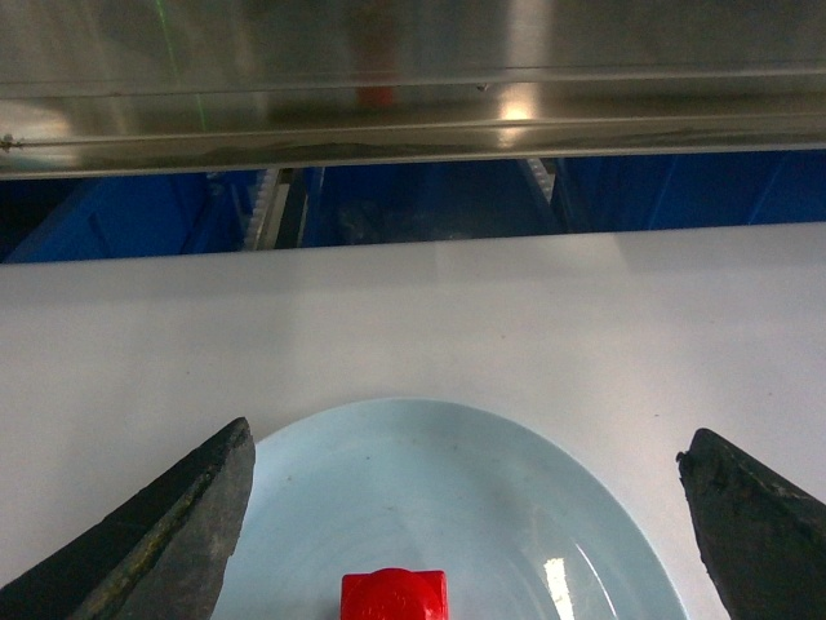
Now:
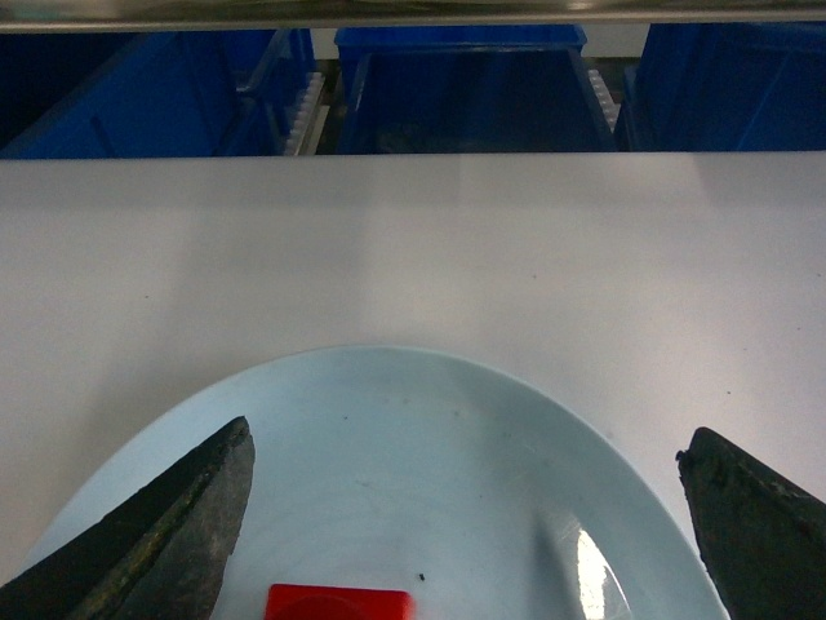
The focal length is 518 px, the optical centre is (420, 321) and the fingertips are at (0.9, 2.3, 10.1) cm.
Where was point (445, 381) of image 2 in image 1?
[445, 423]
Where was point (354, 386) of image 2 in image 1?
[372, 432]
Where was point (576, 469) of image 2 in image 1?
[552, 482]
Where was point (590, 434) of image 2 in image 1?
[561, 453]
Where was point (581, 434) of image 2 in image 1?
[554, 454]
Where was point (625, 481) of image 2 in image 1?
[591, 488]
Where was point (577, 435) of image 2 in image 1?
[552, 456]
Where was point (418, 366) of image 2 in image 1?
[423, 412]
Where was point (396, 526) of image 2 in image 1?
[417, 538]
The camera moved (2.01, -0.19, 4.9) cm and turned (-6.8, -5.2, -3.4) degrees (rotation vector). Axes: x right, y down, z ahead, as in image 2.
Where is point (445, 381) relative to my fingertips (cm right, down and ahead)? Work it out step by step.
Match in image 1: (445, 423)
Lens distortion: small
Without the rotation = (445, 423) rotated by (6.8, 5.2, 3.4) degrees = (487, 364)
Parallax in x = 487 − 445 = 42 px
Pixels from centre = 487 − 420 = 67 px
Depth = (focal length × move right − pixels from centre × move ahead) / parallax = (518 × 2.01 − 67 × 4.9) / 42 = (1041.18 − 328.3) / 42 = 712.88 / 42 = 17.0 cm
Right of the camera = (x − centre x) × depth / focal length = (445 − 420) × 17.0 / 518 = 0.8 cm
Down from the camera = (y − centre y) × depth / focal length = (381 − 321) × 17.0 / 518 = 2.0 cm
From the fingertips = (right, down, depth) − fingertips = (0.8, 2.0, 17.0) − (0.9, 2.3, 10.1) = (-0.1, -0.3, 6.9) cm
Between the fingers? no
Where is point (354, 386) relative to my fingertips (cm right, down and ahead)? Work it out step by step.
Match in image 1: (372, 432)
Lens distortion: small
Without the rotation = (372, 432) rotated by (6.8, 5.2, 3.4) degrees = (415, 367)
Parallax in x = 415 − 354 = 61 px
Pixels from centre = 415 − 420 = -5 px
Depth = (focal length × move right − pixels from centre × move ahead) / parallax = (518 × 2.01 − (-5) × 4.9) / 61 = (1041.18 − (-24.5)) / 61 = 1065.68 / 61 = 17.5 cm
Right of the camera = (x − centre x) × depth / focal length = (354 − 420) × 17.5 / 518 = -2.2 cm
Down from the camera = (y − centre y) × depth / focal length = (386 − 321) × 17.5 / 518 = 2.2 cm
From the fingertips = (right, down, depth) − fingertips = (-2.2, 2.2, 17.5) − (0.9, 2.3, 10.1) = (-3.1, -0.1, 7.4) cm
Between the fingers? no
